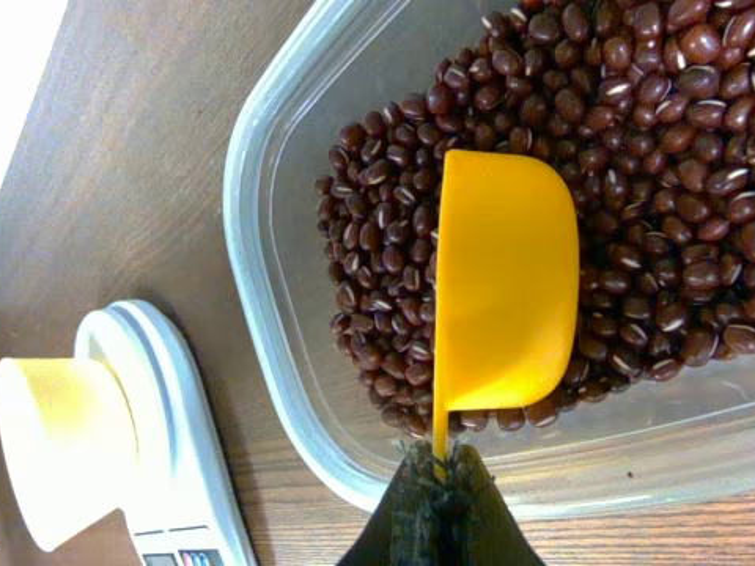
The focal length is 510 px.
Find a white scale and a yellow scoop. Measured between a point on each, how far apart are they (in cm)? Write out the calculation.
White scale: at (183, 518), depth ≈ 32.4 cm
Yellow scoop: at (508, 252), depth ≈ 10.2 cm
Gap in the image plane ≈ 24.1 cm
Depth gap = 32.4 − 10.2 = 22.2 cm
Distance = √(gap in the image plane² + depth gap²) = √(24.1² + 22.2²) = 32.8 cm
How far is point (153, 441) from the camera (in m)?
0.31
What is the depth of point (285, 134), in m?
0.14
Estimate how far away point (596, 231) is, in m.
0.12
